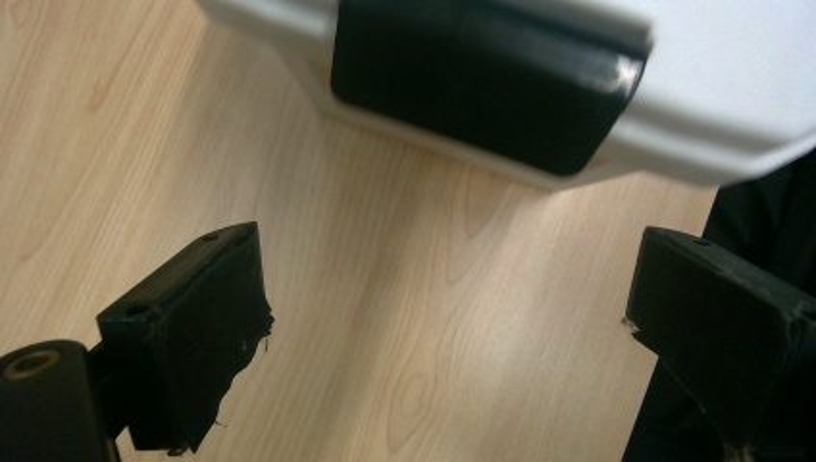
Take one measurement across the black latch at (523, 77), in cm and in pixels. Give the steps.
Actual size ≈ 6.8 cm
Edge pixels: (338, 24), (625, 106)
Size in pixels = √((625 − 338)² + (106 − 24)²) = 298 px
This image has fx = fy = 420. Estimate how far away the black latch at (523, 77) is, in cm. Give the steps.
Distance = focal length × actual size / size in pixels = 420 × 6.8 / 298 = 9.6 cm
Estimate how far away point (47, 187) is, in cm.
23.5
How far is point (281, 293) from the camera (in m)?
0.235
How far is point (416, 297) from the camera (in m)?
0.236
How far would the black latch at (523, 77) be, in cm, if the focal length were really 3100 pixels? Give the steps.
Distance = focal length × actual size / size in pixels = 3100 × 6.8 / 298 = 70.7 cm
